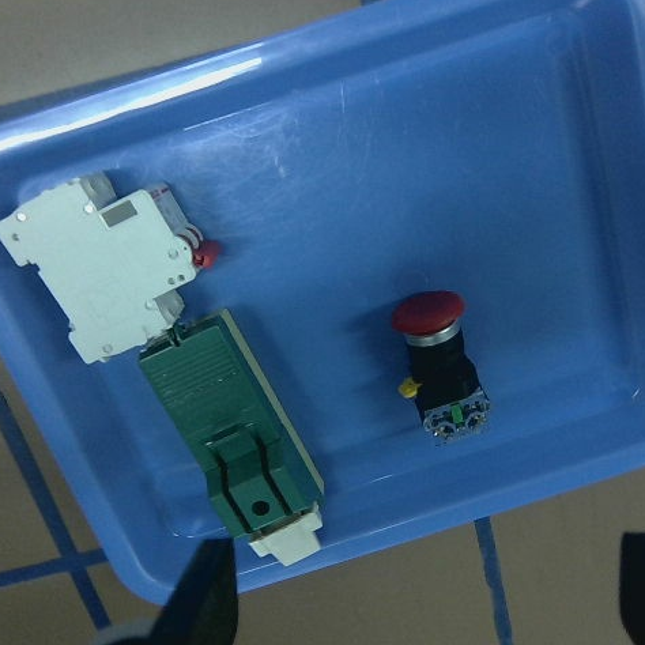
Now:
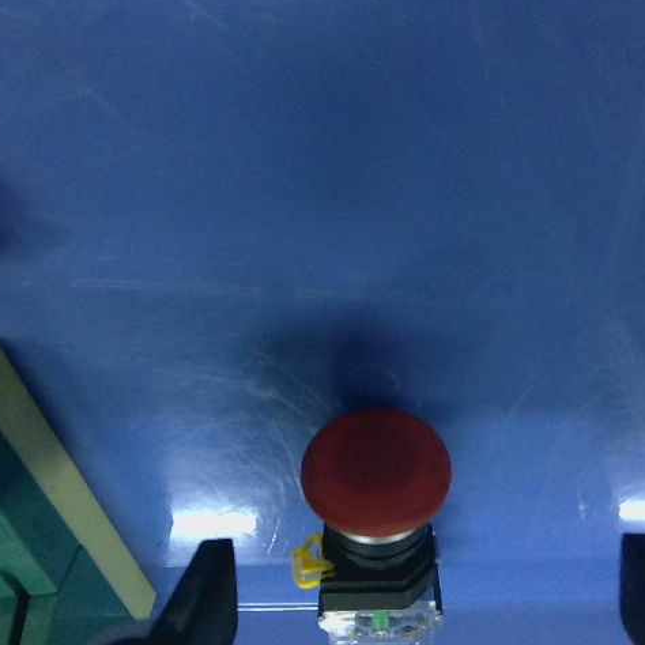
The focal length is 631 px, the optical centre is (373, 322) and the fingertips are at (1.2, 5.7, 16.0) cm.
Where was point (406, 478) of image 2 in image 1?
[441, 305]
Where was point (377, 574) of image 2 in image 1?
[444, 373]
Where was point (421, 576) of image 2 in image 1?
[468, 374]
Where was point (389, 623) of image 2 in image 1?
[463, 416]
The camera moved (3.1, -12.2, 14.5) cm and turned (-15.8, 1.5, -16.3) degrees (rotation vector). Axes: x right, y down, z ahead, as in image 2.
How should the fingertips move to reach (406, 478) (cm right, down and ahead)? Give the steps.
Match in image 1: (441, 305)
Lens distortion: small
Without the rotation = (441, 305) rotated by (15.8, -1.5, 16.3) degrees = (454, 146)
Parallax in y = 146 - 478 = -332 px
Pixels from centre = 146 - 322 = -176 px
Depth = (focal length × move down - pixels from centre × move ahead) / parallax = (631 × (-12.2) - (-176) × 14.5) / (-332) = (-7698.2 - (-2552)) / (-332) = -5146.2 / (-332) = 15.5 cm
Right of the camera = (x - centre x) × depth / focal length = (406 - 373) × 15.5 / 631 = 0.8 cm
Down from the camera = (y - centre y) × depth / focal length = (478 - 322) × 15.5 / 631 = 3.8 cm
From the fingertips = (right, down, depth) - fingertips = (0.8, 3.8, 15.5) - (1.2, 5.7, 16.0) = (-0.4, -1.9, -0.5) cm
Is that point where the fingertips would close? no
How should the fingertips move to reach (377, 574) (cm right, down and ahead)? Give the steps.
Match in image 1: (444, 373)
Lens distortion: small
Without the rotation = (444, 373) rotated by (15.8, -1.5, 16.3) degrees = (436, 216)
Parallax in y = 216 - 574 = -358 px
Pixels from centre = 216 - 322 = -106 px
Depth = (focal length × move down - pixels from centre × move ahead) / parallax = (631 × (-12.2) - (-106) × 14.5) / (-358) = (-7698.2 - (-1537)) / (-358) = -6161.2 / (-358) = 17.2 cm
Right of the camera = (x - centre x) × depth / focal length = (377 - 373) × 17.2 / 631 = 0.1 cm
Down from the camera = (y - centre y) × depth / focal length = (574 - 322) × 17.2 / 631 = 6.9 cm
From the fingertips = (right, down, depth) - fingertips = (0.1, 6.9, 17.2) - (1.2, 5.7, 16.0) = (-1.1, 1.2, 1.2) cm
Is that point where the fingertips would close? maybe
